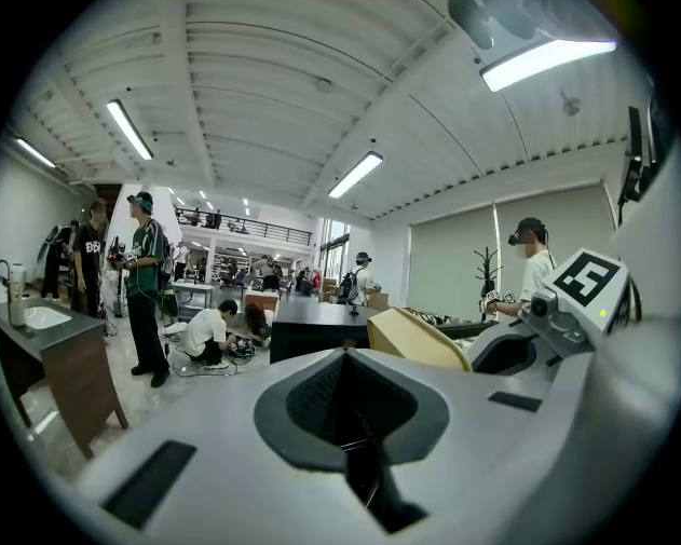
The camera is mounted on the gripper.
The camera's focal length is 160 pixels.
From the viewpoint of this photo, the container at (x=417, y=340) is 0.16 meters away.
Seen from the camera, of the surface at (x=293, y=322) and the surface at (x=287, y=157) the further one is the surface at (x=287, y=157).
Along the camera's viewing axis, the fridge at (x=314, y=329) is 0.31 meters out.
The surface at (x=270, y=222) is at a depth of 4.20 meters.
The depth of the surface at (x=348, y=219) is 3.65 meters.
